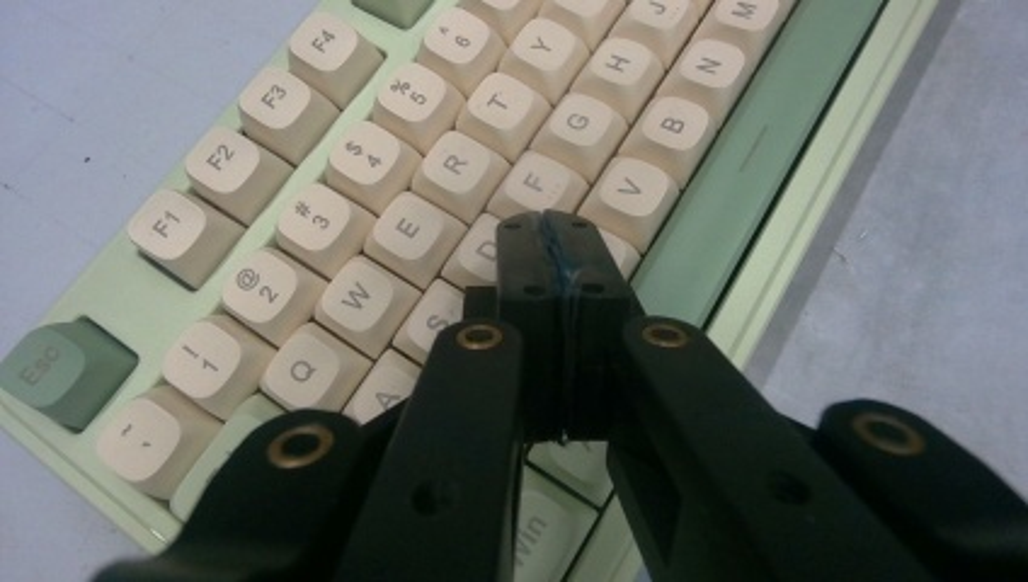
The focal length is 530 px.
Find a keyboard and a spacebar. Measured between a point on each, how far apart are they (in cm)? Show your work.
Keyboard: pixel (670, 115), depth: about 12.0 cm
Spacebar: pixel (697, 250), depth: about 11.1 cm
Gap across the image: about 3.2 cm
Depth gap = 12.0 - 11.1 = 0.9 cm
Total distance = sqrt(gap across the image^2 + depth gap^2) = sqrt(3.2^2 + 0.9^2) = 3.3 cm
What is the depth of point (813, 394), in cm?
12.5
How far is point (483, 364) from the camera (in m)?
0.071
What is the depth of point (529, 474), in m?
0.102
